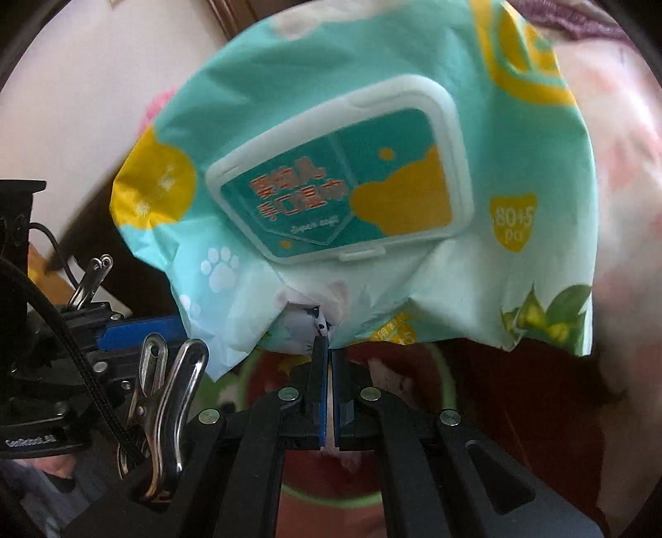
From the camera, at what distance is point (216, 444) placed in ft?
0.174

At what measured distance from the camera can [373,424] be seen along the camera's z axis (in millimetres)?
67

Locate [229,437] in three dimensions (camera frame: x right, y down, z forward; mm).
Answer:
(-29, 46, 58)

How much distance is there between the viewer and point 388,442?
2.18 inches

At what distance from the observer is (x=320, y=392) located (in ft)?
0.259

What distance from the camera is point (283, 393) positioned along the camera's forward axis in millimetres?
78

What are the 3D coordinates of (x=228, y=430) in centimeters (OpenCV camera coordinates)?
(-3.0, 4.5, 6.1)

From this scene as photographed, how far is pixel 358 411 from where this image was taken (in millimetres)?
72

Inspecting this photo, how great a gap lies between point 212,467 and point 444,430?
6.4 centimetres

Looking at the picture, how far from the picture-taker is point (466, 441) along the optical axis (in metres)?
0.052

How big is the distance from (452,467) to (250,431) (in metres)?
0.055

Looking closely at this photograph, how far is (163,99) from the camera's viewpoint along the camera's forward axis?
303 millimetres

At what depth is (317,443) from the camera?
6.4 cm

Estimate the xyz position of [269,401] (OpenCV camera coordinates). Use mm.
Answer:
(-20, 39, 73)
